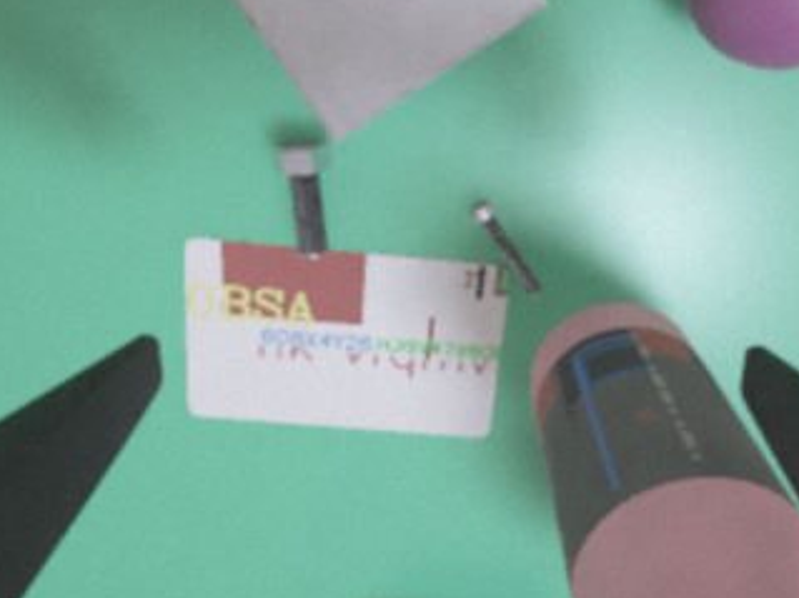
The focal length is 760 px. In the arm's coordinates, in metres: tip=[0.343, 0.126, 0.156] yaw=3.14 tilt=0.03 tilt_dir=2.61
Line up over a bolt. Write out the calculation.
Bolt: pixel (504, 246)
Spot straight below the gripper: (450, 231)
Offset right in the picture ≈ 0.014 m
Offset up in the picture ≈ -0.003 m
Picture right, in the arm's axes = (cos(yaw), sin(yaw)) = (cos(3.14), sin(3.14)) = (-1.000, 0.002)
Picture up, in the arm's axes = (-sin(yaw), cos(yaw)) = (-0.002, -1.000)
Move = offset right * picture right + offset up * picture up = 0.014 * (-1.000, 0.002) + (-0.003) * (-0.002, -1.000) = (-0.014, 0.003) m
New position = tip + move = (0.343, 0.126) + (-0.014, 0.003) = (0.329, 0.129) m
Length of the move = sqrt((-0.014)^2 + 0.003^2) = 0.014 m
Lined up before moving (within 0.02 m)? 0.014 < 0.02, so yes
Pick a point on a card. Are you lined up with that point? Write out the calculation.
Card: pixel (341, 336)
Spot straight below the gripper: (450, 231)
Offset right in the picture ≈ -0.029 m
Offset up in the picture ≈ -0.031 m
Picture right, in the arm's axes = (cos(yaw), sin(yaw)) = (cos(3.14), sin(3.14)) = (-1.000, 0.002)
Picture up, in the arm's axes = (-sin(yaw), cos(yaw)) = (-0.002, -1.000)
Move = offset right * picture right + offset up * picture up = -0.029 * (-1.000, 0.002) + (-0.031) * (-0.002, -1.000) = (0.029, 0.031) m
New position = tip + move = (0.343, 0.126) + (0.029, 0.031) = (0.372, 0.157) m
Length of the move = sqrt(0.029^2 + 0.031^2) = 0.042 m
Lined up (within 0.02 m)? 0.042 >= 0.02, so no
